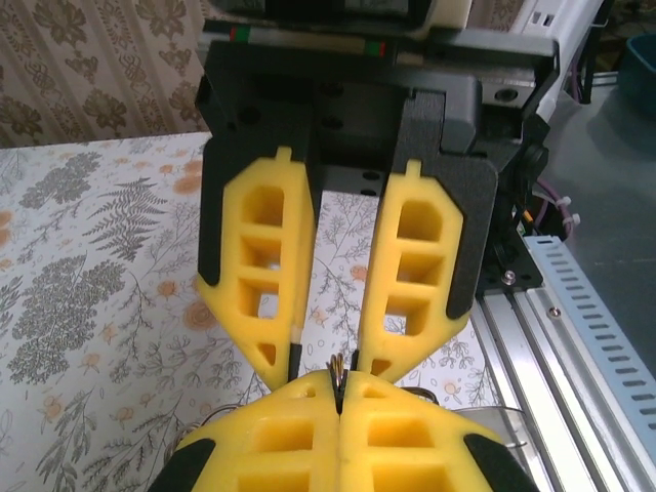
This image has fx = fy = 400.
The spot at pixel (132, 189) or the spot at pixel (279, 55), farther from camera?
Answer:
the spot at pixel (132, 189)
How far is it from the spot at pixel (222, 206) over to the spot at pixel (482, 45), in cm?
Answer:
about 8.0 cm
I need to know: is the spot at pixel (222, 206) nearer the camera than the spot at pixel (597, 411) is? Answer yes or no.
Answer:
yes
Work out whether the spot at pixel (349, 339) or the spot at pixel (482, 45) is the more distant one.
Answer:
the spot at pixel (349, 339)
